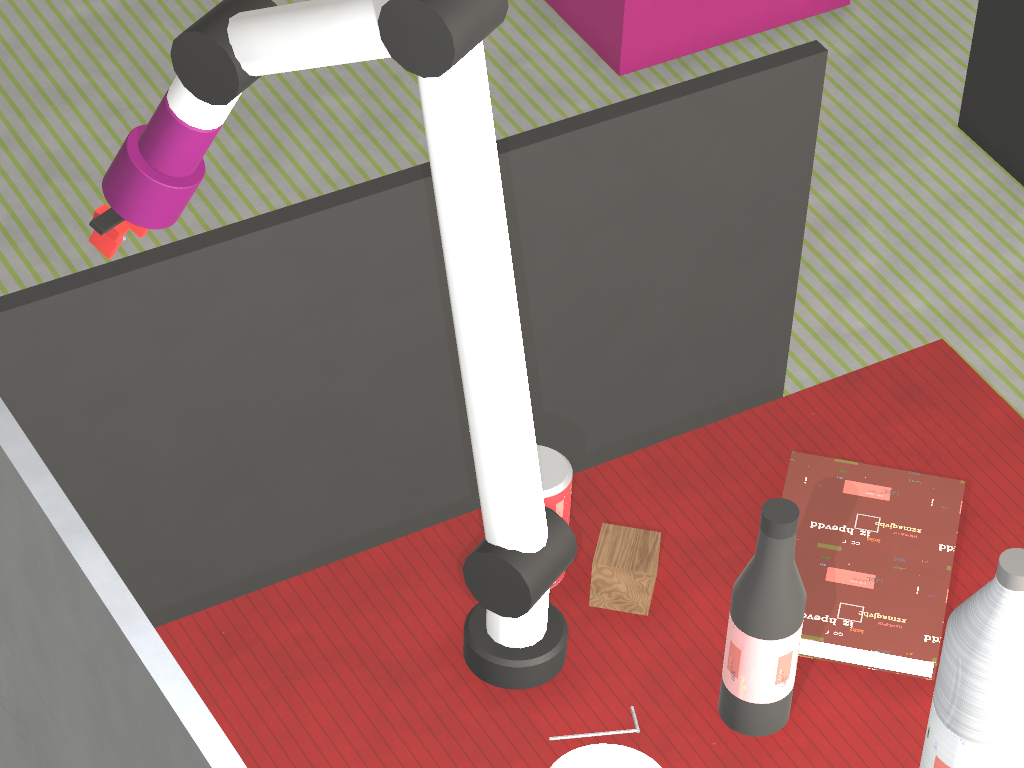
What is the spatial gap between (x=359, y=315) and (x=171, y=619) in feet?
1.215

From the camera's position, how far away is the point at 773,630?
2.522 meters

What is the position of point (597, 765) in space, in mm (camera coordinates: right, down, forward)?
(70, 311, 2553)

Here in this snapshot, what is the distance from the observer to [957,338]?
4.256 m

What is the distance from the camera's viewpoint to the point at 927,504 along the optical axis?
2.792 m

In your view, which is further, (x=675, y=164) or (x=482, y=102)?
(x=675, y=164)

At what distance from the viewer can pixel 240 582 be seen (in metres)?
3.074

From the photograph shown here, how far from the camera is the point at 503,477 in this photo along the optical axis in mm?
2506

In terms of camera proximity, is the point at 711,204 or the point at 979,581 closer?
the point at 979,581

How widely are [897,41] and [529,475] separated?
2.406 m

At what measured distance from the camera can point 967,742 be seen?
2.402 m

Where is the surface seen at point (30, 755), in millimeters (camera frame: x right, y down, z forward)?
(-375, 289, 2443)

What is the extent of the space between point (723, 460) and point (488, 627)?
1.117 ft

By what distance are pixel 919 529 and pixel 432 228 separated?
53.2 centimetres

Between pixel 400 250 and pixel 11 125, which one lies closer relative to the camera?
pixel 400 250

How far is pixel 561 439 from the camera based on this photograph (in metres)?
3.194

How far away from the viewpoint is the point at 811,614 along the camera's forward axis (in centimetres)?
268.3
